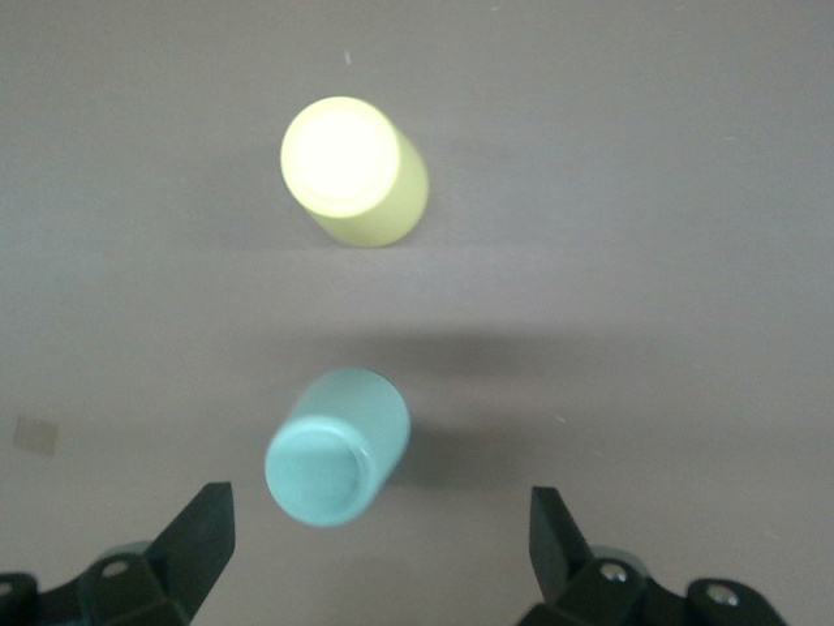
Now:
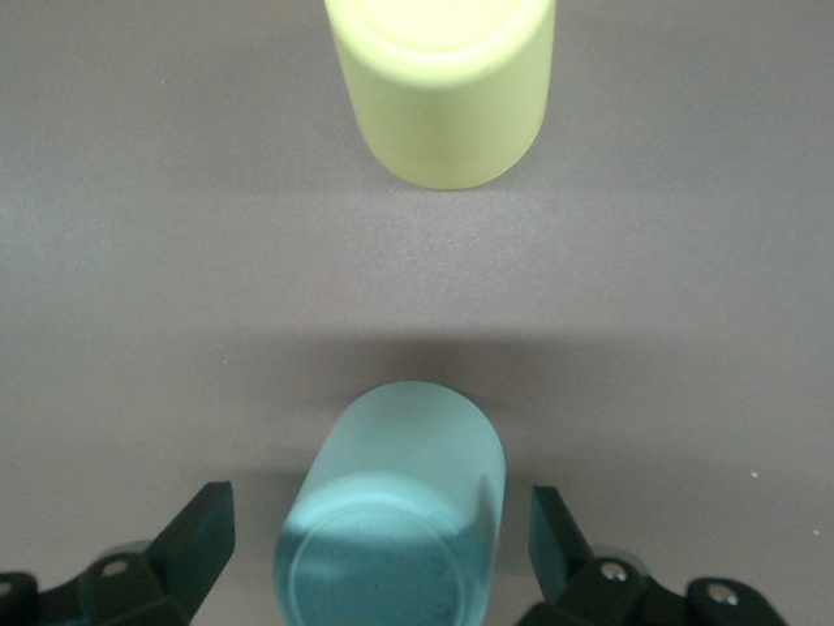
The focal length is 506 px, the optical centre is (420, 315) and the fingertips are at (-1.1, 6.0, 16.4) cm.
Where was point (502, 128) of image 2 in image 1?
[391, 223]
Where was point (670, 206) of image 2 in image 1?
[505, 255]
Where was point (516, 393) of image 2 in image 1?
[417, 373]
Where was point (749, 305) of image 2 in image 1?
[554, 313]
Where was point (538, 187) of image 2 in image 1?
[425, 244]
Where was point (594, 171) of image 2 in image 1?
[459, 234]
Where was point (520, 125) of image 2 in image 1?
[404, 219]
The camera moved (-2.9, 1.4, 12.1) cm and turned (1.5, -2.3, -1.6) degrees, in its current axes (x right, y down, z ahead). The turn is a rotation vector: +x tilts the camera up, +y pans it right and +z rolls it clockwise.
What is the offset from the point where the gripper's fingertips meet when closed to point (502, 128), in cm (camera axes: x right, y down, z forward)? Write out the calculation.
In image 1: (391, 223)
Lens distortion: small
With the camera's turn undone = (391, 223) rotated by (-1.5, 2.3, 1.6) degrees = (414, 236)
Parallax in y = 236 - 128 = 108 px
Pixels from centre = 236 - 315 = -79 px
Depth = (focal length * move down - pixels from centre * move ahead) / parallax = (506 * 1.4 - (-79) * 12.1) / 108 = (708.4 - (-955.9)) / 108 = 1664.3 / 108 = 15.4 cm
Right of the camera = (x - centre x) * depth / focal length = (502 - 420) * 15.4 / 506 = 2.5 cm
Down from the camera = (y - centre y) * depth / focal length = (128 - 315) * 15.4 / 506 = -5.7 cm
From the fingertips = (right, down, depth) - fingertips = (2.5, -5.7, 15.4) - (-1.1, 6.0, 16.4) = (3.6, -11.7, -1.0) cm
Between the fingers? no
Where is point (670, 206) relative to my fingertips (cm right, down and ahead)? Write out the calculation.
In image 1: (505, 255)
Lens distortion: small
With the camera's turn undone = (505, 255) rotated by (-1.5, 2.3, 1.6) degrees = (527, 271)
Parallax in x = 527 - 670 = -143 px
Pixels from centre = 527 - 420 = 107 px
Depth = (focal length * move right - pixels from centre * move ahead) / parallax = (506 * (-2.9) - 107 * 12.1) / (-143) = (-1467.4 - 1294.7) / (-143) = -2762.1 / (-143) = 19.3 cm
Right of the camera = (x - centre x) * depth / focal length = (670 - 420) * 19.3 / 506 = 9.5 cm
Down from the camera = (y - centre y) * depth / focal length = (206 - 315) * 19.3 / 506 = -4.2 cm
From the fingertips = (right, down, depth) - fingertips = (9.5, -4.2, 19.3) - (-1.1, 6.0, 16.4) = (10.6, -10.2, 2.9) cm
Between the fingers? no
